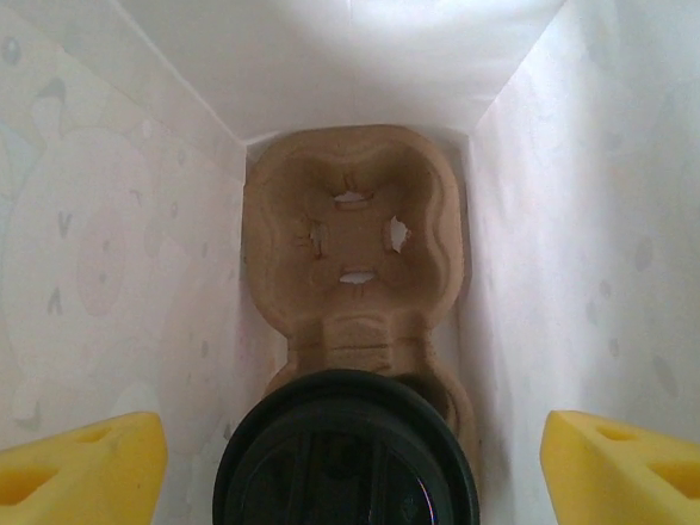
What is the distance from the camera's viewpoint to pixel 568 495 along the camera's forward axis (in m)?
0.08

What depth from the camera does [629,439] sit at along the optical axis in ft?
0.25

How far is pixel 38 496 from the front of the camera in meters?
0.06

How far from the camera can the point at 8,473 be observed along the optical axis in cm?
7.1

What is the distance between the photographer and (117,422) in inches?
3.32

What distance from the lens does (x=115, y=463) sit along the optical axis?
7.7cm

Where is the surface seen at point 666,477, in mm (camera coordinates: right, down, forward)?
(48, 33, 70)

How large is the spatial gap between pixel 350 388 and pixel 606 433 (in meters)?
0.09

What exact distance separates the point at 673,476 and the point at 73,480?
0.291ft

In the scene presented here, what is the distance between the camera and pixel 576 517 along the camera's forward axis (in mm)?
81

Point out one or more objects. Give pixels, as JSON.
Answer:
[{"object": "takeout coffee", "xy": [346, 462]}, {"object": "brown pulp carrier", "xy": [351, 234]}]

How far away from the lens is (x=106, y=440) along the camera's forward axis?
0.255 ft

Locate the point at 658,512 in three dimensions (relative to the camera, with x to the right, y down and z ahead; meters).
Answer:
(0.040, 0.032, 0.060)

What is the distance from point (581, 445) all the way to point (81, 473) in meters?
0.08
